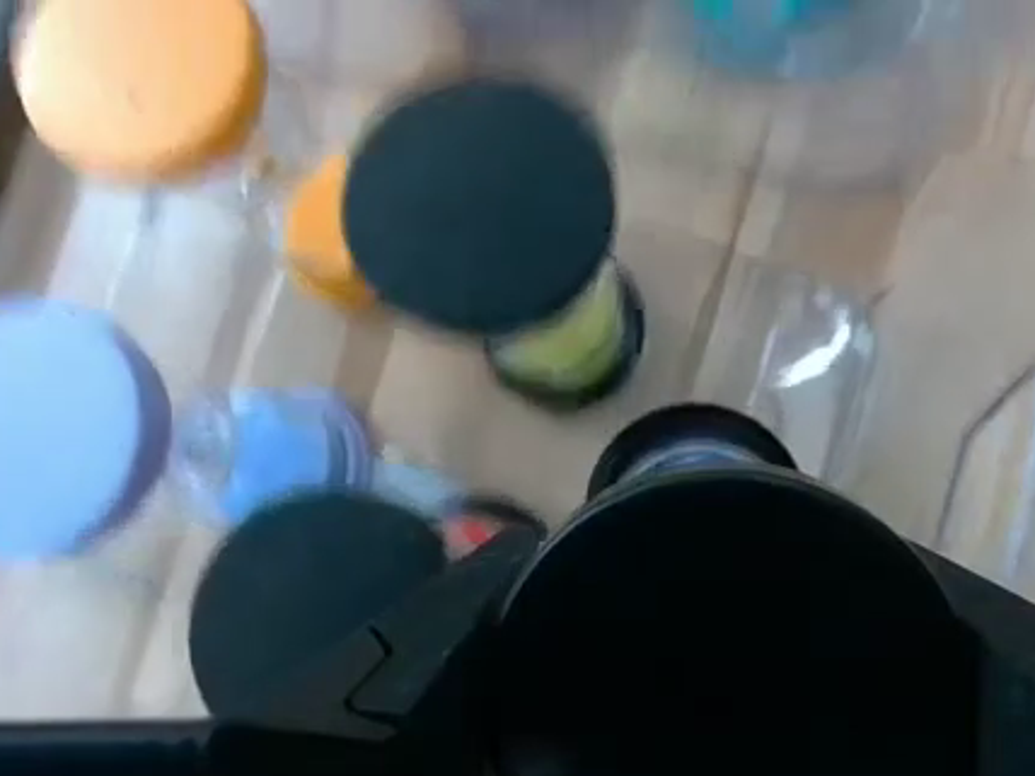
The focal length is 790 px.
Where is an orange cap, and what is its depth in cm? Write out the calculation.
Position in the image: (131, 78)
Endpoints: (18, 91), (264, 91)
Apparent span = 264 − 18 = 246 px
True span ≈ 4.3 cm
Distance from the camera = focal length × true span ÷ apparent span = 790 × 4.3 ÷ 246 = 13.8 cm
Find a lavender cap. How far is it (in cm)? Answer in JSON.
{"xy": [30, 424], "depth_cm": 13.0}
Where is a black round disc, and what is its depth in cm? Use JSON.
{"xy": [726, 641], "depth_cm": 7.4}
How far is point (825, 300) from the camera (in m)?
0.226
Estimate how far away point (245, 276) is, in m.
0.242
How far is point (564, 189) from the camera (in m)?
0.126
